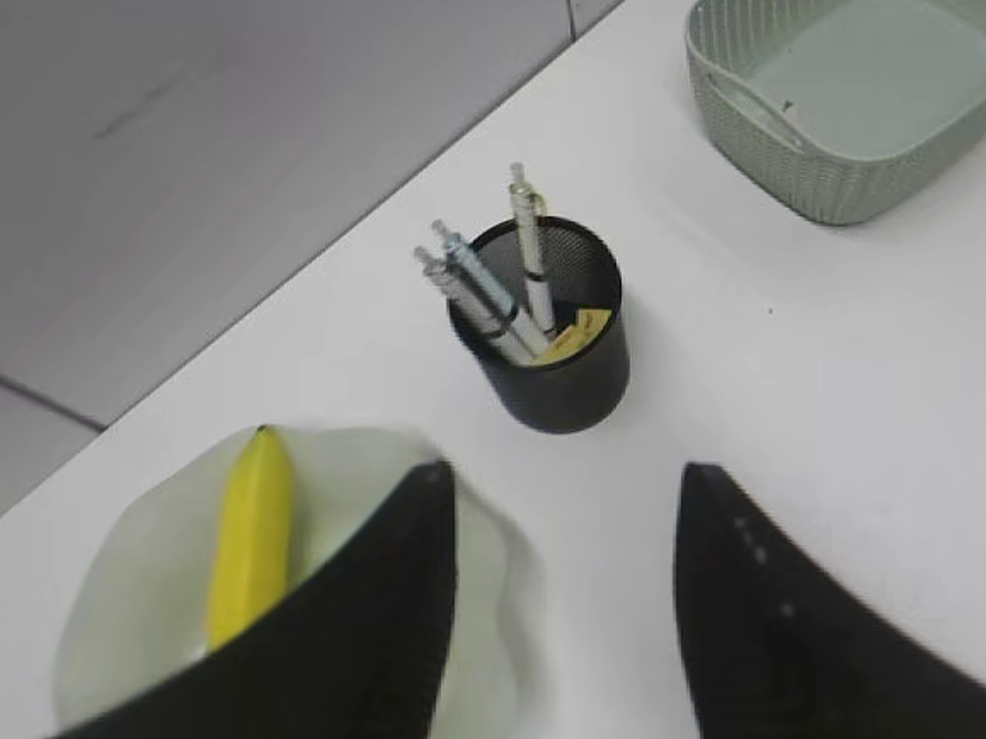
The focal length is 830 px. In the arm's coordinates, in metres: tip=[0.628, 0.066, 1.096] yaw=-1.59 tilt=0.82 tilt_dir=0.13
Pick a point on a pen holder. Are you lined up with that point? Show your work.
Pen holder: at (547, 339)
Going straight down, the gripper lands at: (649, 644)
Offset right in the image ≈ -0.042 m
Offset up in the image ≈ 0.135 m
Image right, in the arm's axes = (cos(yaw), sin(yaw)) = (cos(-1.59), sin(-1.59)) = (-0.019, -1.000)
Image up, in the arm's axes = (-sin(yaw), cos(yaw)) = (1.000, -0.019)
Move = offset right × image right + offset up × image up = -0.042 × (-0.019, -1.000) + 0.135 × (1.000, -0.019) = (0.136, 0.039) m
Goal = tip + move = (0.628, 0.066) + (0.136, 0.039) = (0.764, 0.105) m
Distance to move = √(0.136² + 0.039²) = 0.141 m
Lined up (within 0.02 m)? 0.141 ≥ 0.02, so no
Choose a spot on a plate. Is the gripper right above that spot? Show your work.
Plate: at (137, 605)
Going straight down, the gripper lands at: (649, 644)
Offset right in the image ≈ -0.249 m
Offset up in the image ≈ 0.015 m
Image right, in the arm's axes = (cos(yaw), sin(yaw)) = (cos(-1.59), sin(-1.59)) = (-0.019, -1.000)
Image up, in the arm's axes = (-sin(yaw), cos(yaw)) = (1.000, -0.019)
Move = offset right × image right + offset up × image up = -0.249 × (-0.019, -1.000) + 0.015 × (1.000, -0.019) = (0.020, 0.249) m
Goal = tip + move = (0.628, 0.066) + (0.020, 0.249) = (0.648, 0.315) m
Distance to move = √(0.020² + 0.249²) = 0.250 m
Lined up (within 0.02 m)? 0.250 ≥ 0.02, so no
